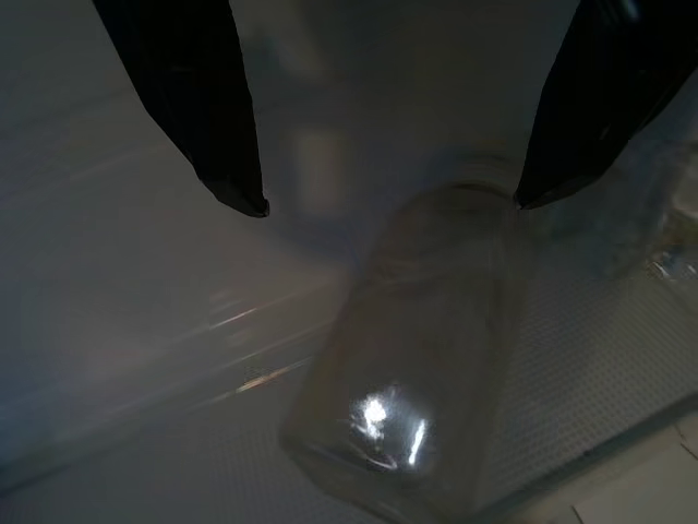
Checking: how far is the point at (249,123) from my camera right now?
9.5 centimetres or so.
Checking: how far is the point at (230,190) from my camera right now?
9.4 centimetres or so.
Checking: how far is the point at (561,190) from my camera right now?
9.6 centimetres or so.
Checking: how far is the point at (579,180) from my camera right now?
9.0 centimetres or so.
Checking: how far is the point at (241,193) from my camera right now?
9.8 centimetres or so.
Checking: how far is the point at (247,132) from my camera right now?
9.0 centimetres or so.
